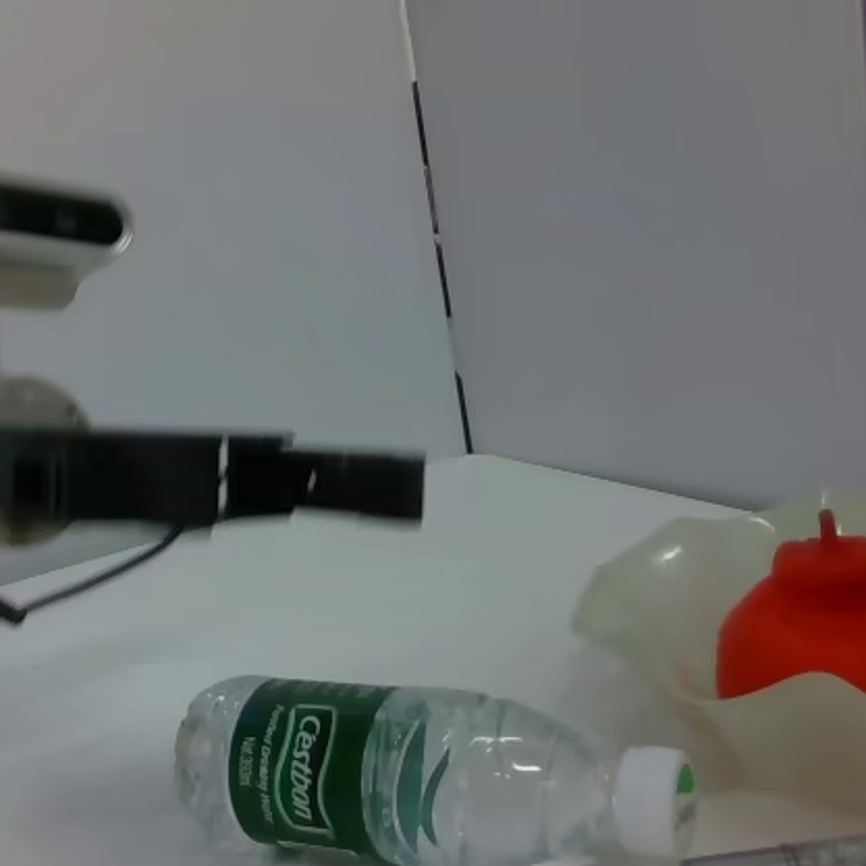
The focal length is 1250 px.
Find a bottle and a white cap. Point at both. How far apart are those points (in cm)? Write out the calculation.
Bottle: pixel (426, 779), depth ≈ 40.1 cm
White cap: pixel (657, 783), depth ≈ 38.1 cm
Gap in the image plane ≈ 6.7 cm
Depth gap = 40.1 − 38.1 = 2.0 cm
Straight-line distance = √(gap in the image plane² + depth gap²) = √(6.7² + 2.0²) = 7.0 cm
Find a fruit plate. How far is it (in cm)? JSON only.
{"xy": [813, 738], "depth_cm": 40.0}
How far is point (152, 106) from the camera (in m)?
0.88
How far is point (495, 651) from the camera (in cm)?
61.3
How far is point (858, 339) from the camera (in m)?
0.65
